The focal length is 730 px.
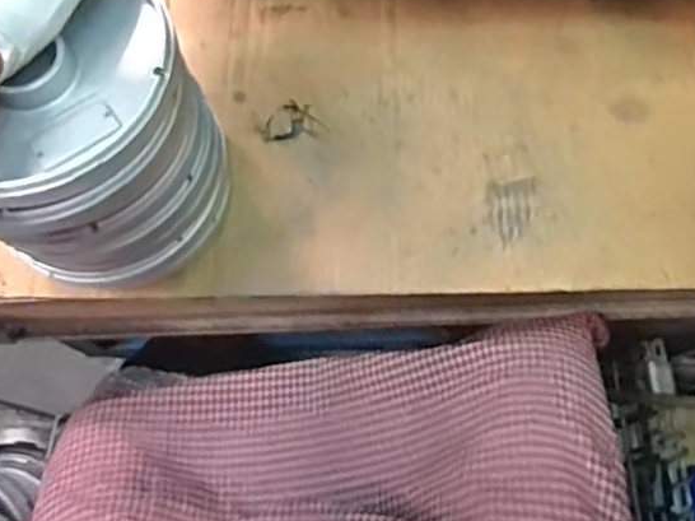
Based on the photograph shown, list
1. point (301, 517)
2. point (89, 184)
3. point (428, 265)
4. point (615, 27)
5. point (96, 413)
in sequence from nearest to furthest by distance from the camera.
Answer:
point (89, 184) → point (428, 265) → point (615, 27) → point (301, 517) → point (96, 413)

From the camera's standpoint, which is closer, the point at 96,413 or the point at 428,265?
the point at 428,265

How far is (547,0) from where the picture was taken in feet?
1.84

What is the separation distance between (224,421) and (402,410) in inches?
6.78

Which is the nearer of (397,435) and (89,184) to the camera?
(89,184)

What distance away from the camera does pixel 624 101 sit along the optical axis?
53.0 centimetres

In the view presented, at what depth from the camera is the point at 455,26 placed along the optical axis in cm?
55.7

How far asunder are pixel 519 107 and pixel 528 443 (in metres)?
0.26

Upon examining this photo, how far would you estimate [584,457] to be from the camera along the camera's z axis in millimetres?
562

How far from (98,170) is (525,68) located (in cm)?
33.9

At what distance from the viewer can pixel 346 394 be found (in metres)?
0.70

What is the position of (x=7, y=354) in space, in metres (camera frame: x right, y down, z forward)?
(-0.522, 0.140, 1.188)

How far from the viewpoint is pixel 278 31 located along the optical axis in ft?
1.84

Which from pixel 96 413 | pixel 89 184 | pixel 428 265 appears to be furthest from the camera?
pixel 96 413

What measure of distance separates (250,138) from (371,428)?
290 millimetres

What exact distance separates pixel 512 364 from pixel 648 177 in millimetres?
199

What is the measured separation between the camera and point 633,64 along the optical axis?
1.768 feet

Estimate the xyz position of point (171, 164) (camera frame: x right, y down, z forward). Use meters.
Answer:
(-0.094, -0.052, 0.396)

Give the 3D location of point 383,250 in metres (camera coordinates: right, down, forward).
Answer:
(0.026, -0.008, 0.501)

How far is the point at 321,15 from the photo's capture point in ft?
1.85

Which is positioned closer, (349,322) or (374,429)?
(374,429)

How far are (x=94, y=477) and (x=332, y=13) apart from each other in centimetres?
43.3

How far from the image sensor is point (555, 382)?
1.951 feet
